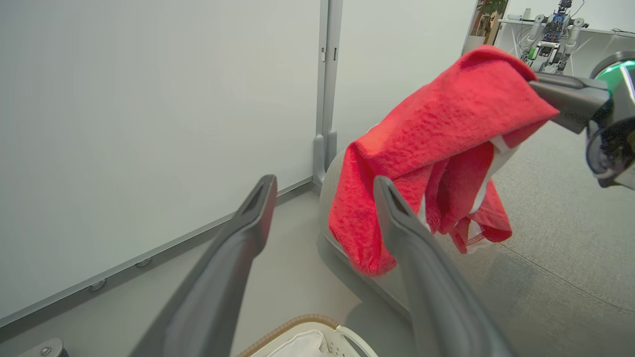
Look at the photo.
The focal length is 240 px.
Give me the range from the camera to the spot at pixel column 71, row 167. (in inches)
16.1
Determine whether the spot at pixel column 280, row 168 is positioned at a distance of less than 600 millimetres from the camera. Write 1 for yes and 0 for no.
0
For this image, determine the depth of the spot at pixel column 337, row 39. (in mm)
699
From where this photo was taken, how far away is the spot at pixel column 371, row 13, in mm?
736
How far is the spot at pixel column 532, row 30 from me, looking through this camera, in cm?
246.1
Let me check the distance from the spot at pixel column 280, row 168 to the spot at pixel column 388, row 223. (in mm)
693
